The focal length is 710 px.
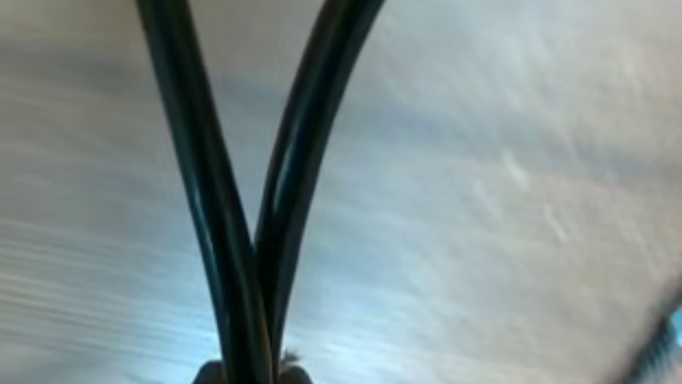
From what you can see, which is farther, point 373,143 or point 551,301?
point 551,301

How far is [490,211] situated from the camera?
19.5 centimetres

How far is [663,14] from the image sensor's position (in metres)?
0.18

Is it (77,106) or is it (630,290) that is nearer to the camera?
(77,106)

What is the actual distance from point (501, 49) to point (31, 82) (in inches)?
4.60

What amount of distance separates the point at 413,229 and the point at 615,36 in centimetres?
6.9

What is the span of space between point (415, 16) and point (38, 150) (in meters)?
0.10

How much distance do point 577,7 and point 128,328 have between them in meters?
0.15

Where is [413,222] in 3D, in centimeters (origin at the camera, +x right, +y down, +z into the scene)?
(1.9, 0.8, 19.5)

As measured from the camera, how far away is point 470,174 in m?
0.19

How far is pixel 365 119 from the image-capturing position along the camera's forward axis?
0.18 meters

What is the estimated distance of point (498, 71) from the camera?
0.18 meters

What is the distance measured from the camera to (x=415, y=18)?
0.564 feet

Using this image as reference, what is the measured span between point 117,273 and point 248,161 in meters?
0.05

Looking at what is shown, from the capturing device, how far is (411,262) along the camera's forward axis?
20.1 centimetres

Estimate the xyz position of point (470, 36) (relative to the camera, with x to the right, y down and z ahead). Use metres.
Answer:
(0.031, -0.038, 0.175)

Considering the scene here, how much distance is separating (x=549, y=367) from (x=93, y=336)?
0.13 m

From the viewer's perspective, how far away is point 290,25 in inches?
6.70

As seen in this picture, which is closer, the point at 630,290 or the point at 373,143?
the point at 373,143

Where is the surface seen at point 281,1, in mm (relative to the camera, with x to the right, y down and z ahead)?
(-14, -46, 168)

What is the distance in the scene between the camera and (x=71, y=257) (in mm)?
194
